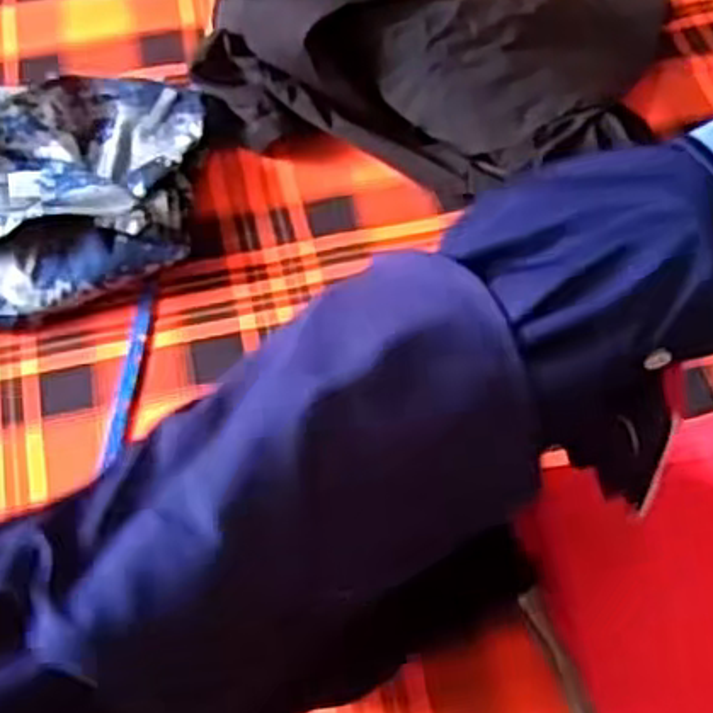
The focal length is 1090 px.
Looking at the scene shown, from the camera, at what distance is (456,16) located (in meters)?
0.908

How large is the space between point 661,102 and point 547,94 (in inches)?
7.11

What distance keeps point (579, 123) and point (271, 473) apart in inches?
21.47

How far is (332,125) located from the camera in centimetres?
92.0

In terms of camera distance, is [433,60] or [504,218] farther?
[433,60]

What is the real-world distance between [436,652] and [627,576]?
139 mm

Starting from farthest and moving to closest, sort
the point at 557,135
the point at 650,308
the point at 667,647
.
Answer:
the point at 557,135
the point at 667,647
the point at 650,308

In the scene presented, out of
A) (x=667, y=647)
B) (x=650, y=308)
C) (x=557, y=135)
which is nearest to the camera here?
(x=650, y=308)

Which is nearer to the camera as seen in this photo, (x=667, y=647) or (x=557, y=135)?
(x=667, y=647)

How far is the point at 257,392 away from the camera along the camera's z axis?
425mm

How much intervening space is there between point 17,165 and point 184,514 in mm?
637

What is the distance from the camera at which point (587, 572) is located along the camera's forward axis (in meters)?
0.740

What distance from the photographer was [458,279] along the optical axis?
43.2 cm

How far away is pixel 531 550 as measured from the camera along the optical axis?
0.757 metres

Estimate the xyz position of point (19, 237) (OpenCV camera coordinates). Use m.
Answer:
(-0.273, -0.097, 0.890)

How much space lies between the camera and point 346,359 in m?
0.418

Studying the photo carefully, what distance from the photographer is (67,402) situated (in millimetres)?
883

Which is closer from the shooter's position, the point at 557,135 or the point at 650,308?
the point at 650,308

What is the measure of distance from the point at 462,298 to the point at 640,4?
663mm

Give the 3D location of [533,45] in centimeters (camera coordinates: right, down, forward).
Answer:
(14.9, -26.2, 89.6)

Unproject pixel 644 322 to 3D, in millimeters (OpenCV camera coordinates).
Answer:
(111, -13, 418)

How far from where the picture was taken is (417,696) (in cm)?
75.1

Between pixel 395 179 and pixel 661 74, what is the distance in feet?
0.931
